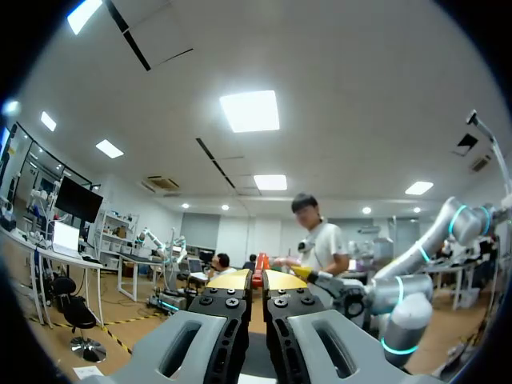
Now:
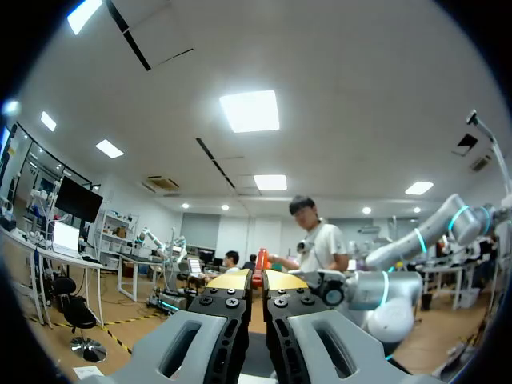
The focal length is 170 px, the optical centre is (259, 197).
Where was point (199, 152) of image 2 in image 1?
[199, 152]
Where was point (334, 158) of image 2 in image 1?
[333, 157]
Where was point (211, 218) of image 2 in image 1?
[211, 218]
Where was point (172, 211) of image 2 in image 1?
[172, 211]
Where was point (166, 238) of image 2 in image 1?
[166, 238]
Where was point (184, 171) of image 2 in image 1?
[184, 171]
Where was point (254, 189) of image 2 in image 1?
[253, 189]
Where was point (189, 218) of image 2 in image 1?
[189, 218]
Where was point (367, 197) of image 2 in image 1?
[367, 197]
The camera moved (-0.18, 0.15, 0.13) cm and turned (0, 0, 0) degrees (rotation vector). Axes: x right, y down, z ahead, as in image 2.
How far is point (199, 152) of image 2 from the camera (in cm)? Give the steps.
Match in image 1: (199, 152)
Lens distortion: small
With the camera's turn undone = (199, 152) rotated by (0, 0, 0) degrees = (199, 152)
Disparity in x = 199 - 199 = 0 px, too small to triangulate
Estimated depth ≈ 257.1 cm
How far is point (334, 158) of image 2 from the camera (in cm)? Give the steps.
Match in image 1: (333, 157)
Lens distortion: too large to triangulate
Estimated depth ≈ 244.1 cm
